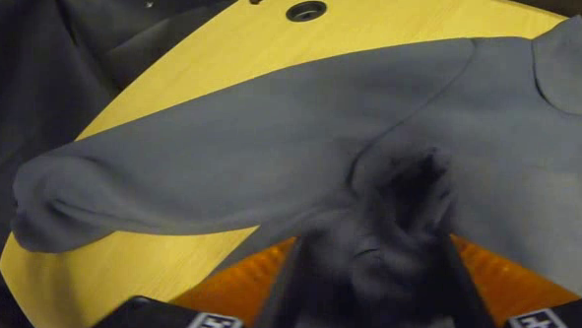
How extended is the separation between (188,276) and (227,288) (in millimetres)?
110

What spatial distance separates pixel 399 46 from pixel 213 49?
0.21 meters

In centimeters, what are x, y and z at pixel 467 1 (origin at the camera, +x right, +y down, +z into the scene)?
(20.4, -21.8, 28.5)

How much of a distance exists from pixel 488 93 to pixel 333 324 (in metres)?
0.21

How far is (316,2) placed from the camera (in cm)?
35.2

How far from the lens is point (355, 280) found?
0.533 feet

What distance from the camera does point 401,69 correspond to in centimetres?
23.6

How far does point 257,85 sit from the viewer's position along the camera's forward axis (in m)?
0.27

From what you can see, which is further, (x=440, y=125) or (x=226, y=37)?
(x=226, y=37)

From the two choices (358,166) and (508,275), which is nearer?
(508,275)

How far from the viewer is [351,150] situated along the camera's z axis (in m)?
0.21

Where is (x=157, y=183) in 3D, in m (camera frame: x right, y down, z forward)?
(-0.110, 0.022, 0.243)

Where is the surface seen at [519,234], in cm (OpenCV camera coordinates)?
(12.8, 5.5, 14.6)

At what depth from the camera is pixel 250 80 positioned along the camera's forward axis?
27.6 centimetres

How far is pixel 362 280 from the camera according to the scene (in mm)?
161

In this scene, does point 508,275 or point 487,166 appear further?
point 487,166

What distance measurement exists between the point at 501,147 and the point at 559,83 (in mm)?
108

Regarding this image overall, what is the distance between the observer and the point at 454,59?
0.23m

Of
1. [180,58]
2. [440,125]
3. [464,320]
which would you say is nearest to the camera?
[464,320]

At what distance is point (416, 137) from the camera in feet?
0.66

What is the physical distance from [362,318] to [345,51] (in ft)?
0.83

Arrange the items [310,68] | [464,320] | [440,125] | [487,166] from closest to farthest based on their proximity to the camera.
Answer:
[464,320], [487,166], [440,125], [310,68]

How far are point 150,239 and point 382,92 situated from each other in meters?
0.23
